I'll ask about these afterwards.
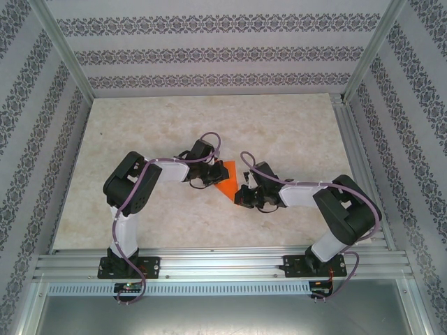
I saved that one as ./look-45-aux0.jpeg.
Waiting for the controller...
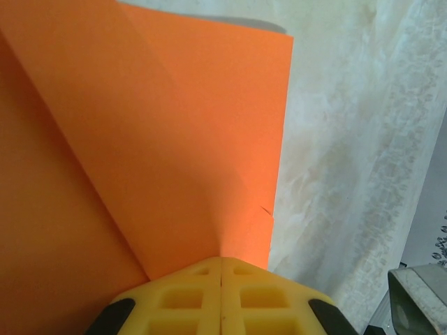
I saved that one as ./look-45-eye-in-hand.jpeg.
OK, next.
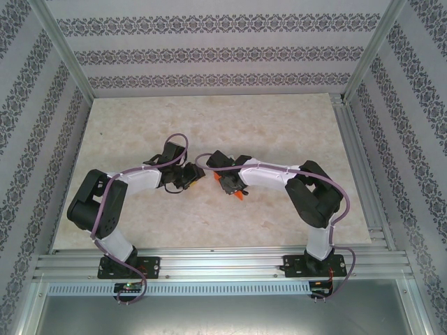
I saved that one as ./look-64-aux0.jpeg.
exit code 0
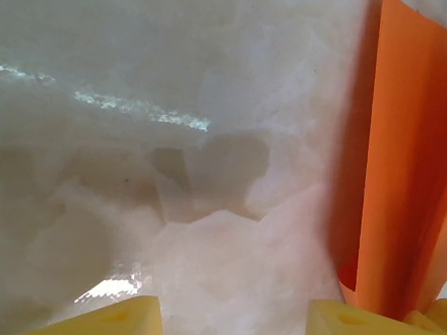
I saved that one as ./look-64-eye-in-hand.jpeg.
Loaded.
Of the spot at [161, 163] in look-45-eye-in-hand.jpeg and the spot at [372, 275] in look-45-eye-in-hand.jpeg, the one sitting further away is the spot at [372, 275] in look-45-eye-in-hand.jpeg.
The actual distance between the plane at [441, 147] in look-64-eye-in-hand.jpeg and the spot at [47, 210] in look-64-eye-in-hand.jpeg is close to 16 centimetres.
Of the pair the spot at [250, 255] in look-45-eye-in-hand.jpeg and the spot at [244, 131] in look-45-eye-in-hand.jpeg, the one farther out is the spot at [250, 255] in look-45-eye-in-hand.jpeg.
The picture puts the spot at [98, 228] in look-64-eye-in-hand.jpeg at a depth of 9 centimetres.
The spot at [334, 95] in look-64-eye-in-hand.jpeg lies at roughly 13 centimetres from the camera.
